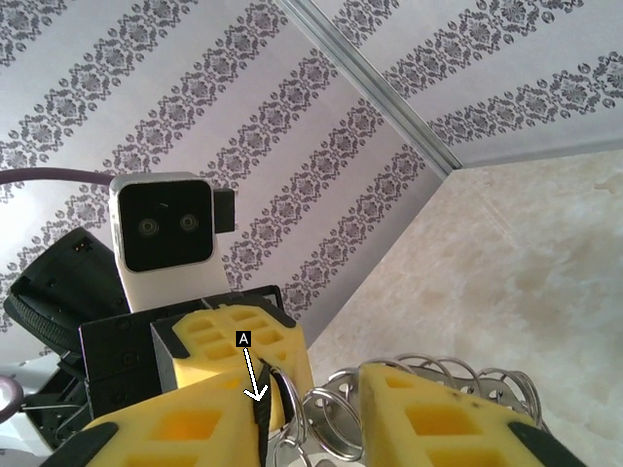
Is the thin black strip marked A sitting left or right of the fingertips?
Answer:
left
